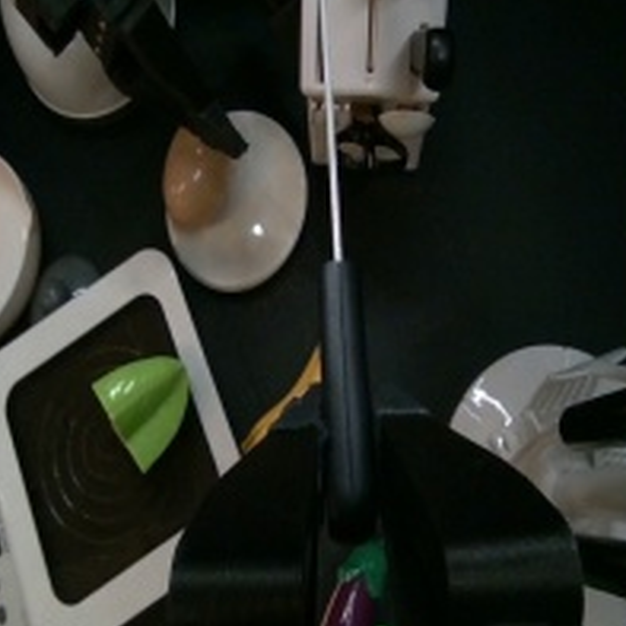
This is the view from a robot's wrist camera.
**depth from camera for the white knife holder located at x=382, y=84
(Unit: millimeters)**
About 255 mm

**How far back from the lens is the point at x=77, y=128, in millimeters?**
About 389 mm

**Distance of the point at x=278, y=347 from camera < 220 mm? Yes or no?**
No

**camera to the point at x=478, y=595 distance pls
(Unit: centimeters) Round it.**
About 7 cm

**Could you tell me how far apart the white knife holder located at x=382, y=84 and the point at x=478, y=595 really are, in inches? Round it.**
About 9 in

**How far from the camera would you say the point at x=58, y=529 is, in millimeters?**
About 296 mm

